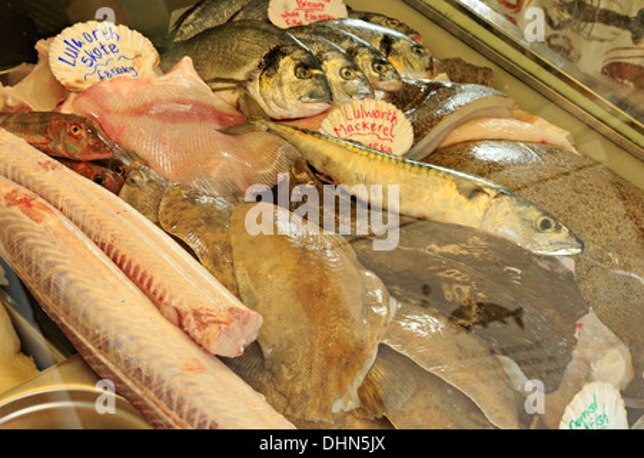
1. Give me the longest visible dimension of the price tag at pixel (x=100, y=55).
118 mm
